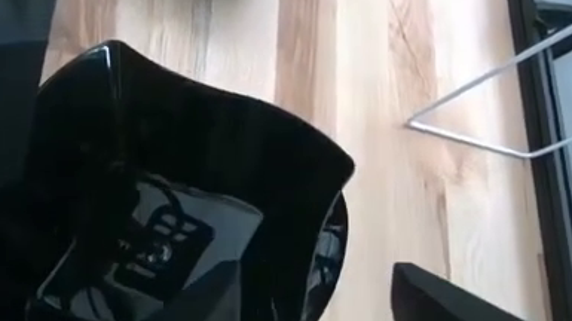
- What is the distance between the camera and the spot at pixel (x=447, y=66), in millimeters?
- Depth: 382 millimeters.
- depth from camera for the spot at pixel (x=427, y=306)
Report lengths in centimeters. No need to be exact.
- Roughly 9 centimeters.
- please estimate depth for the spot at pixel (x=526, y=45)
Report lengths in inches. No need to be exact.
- Estimated at 17 inches.
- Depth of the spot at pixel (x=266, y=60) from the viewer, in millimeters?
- Maybe 301 millimeters.
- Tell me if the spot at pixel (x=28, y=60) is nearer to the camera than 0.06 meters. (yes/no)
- No.
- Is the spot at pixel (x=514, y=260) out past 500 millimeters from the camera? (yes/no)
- No.
